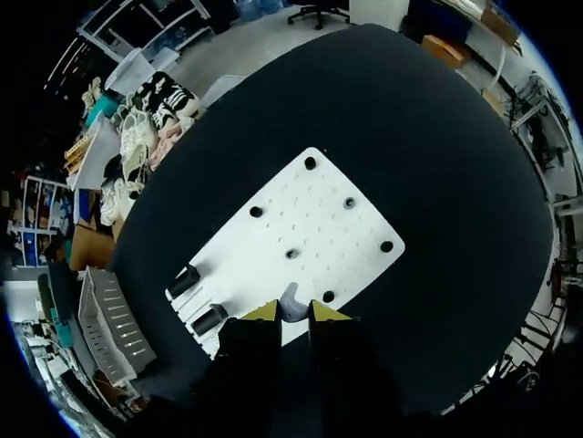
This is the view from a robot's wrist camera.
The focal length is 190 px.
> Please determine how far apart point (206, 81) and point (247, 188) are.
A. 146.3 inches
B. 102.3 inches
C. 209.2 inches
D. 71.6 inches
D
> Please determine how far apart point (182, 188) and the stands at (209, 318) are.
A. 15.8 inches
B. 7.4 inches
B
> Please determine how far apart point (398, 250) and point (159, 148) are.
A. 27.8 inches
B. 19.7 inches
A
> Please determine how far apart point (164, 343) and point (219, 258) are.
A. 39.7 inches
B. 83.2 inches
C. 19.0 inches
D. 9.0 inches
D
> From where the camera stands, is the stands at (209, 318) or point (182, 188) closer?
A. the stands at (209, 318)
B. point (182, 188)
A
